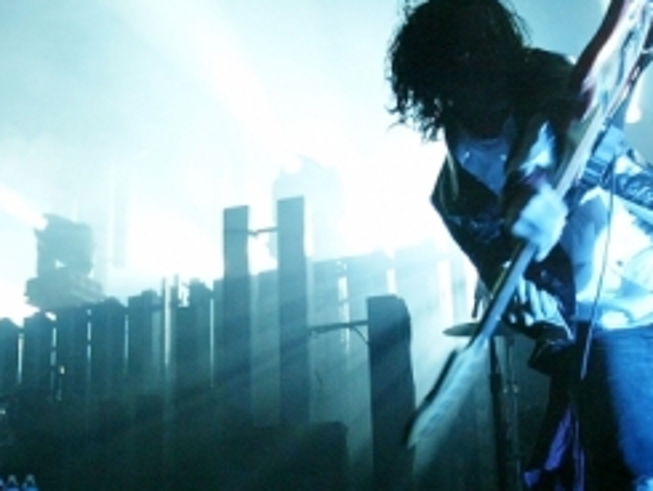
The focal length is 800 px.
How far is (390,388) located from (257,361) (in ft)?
15.3

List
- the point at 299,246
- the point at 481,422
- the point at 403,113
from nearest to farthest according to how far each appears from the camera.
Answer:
the point at 403,113, the point at 481,422, the point at 299,246

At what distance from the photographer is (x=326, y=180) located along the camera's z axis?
13871mm

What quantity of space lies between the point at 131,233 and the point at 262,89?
552 centimetres

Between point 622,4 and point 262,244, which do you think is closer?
point 622,4

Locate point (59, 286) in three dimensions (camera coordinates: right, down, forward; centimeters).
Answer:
(-433, 67, 1248)

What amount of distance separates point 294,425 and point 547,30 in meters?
4.71

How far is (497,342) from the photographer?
619 centimetres

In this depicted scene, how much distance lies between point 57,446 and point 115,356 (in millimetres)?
1753

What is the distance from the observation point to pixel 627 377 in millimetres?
2337

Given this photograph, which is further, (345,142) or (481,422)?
(345,142)

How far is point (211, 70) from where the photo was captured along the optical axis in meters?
11.6

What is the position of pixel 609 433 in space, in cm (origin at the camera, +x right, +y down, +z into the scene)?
(78, 53, 230)

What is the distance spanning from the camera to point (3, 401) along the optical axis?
9778mm

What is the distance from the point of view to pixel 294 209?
1074 cm

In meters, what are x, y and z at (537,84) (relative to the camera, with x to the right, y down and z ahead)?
(0.60, -0.46, 2.54)

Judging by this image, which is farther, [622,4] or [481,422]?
[481,422]

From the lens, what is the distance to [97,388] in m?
10.7

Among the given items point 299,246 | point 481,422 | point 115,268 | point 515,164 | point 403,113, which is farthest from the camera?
point 115,268

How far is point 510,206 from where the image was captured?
2170mm

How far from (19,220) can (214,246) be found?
3.69m

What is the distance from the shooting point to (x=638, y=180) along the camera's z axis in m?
2.51

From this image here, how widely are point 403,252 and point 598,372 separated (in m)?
9.12
